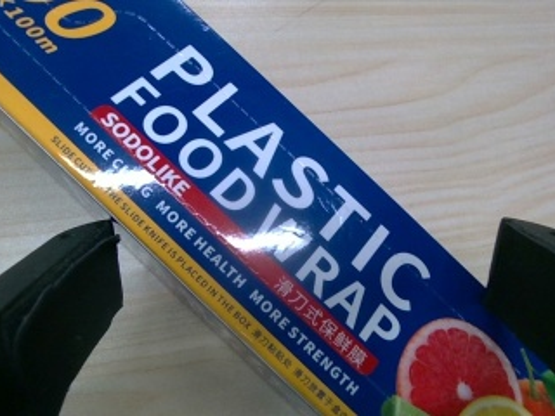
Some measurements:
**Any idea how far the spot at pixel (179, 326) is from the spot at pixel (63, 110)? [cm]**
distance from the spot at pixel (179, 326) to the spot at pixel (63, 110) is roughly 7.6 centimetres

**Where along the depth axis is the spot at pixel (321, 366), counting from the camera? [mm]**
From the viewpoint of this photo, the spot at pixel (321, 366) is 81 millimetres away.

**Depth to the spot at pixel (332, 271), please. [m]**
The z-distance from the camera to the spot at pixel (332, 271) is 0.087 metres.

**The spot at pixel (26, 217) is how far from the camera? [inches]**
The camera is separated from the spot at pixel (26, 217) by 4.7 inches.

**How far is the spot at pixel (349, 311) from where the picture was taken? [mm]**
The distance between the lens and the spot at pixel (349, 311) is 86 millimetres.

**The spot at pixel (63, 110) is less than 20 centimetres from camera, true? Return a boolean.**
true

